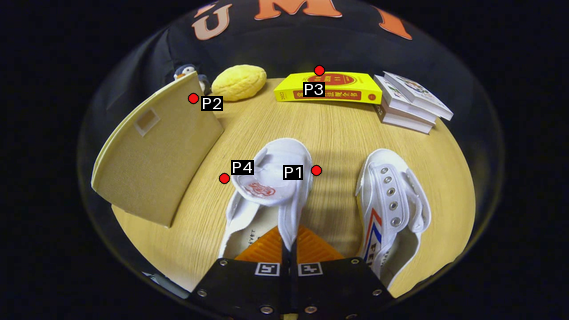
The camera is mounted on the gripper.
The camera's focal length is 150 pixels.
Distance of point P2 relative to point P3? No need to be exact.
508 millimetres
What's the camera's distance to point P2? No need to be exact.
176 millimetres
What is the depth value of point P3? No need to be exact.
459 millimetres
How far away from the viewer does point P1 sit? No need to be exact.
205 millimetres
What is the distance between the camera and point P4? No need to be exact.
208 millimetres
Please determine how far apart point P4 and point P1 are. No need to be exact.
139 millimetres
